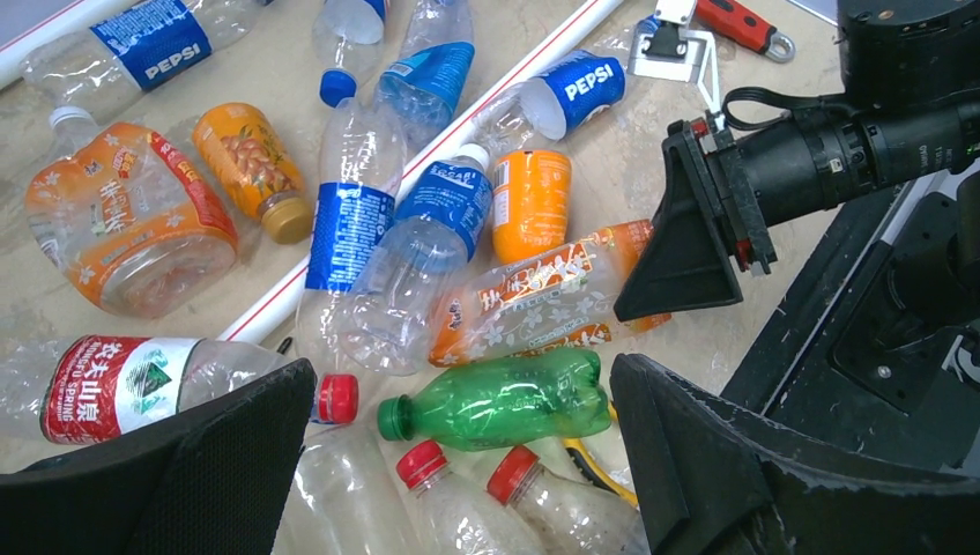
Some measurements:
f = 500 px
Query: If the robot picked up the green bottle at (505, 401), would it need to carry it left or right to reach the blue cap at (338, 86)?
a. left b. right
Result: a.
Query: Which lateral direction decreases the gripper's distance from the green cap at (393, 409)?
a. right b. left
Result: b.
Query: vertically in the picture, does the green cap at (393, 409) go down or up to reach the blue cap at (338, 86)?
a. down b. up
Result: b.
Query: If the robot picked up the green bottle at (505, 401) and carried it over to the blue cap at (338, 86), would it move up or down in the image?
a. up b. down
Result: a.
